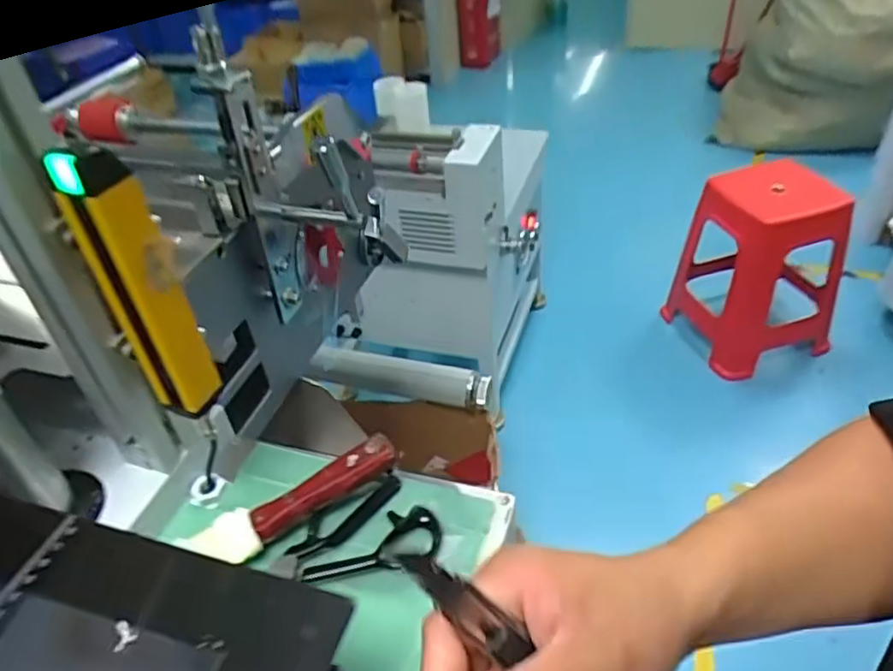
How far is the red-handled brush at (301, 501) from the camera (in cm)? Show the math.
Opposite edges: (203, 555), (388, 438)
Physical span across the view ~ 15.9 cm
Span in the image = sqrt((388 - 203)**2 + (555 - 438)**2) = 219 px
Focal length ~ 660 px
Distance = focal length * physical span / span in the image = 660 * 15.9 / 219 = 47.9 cm
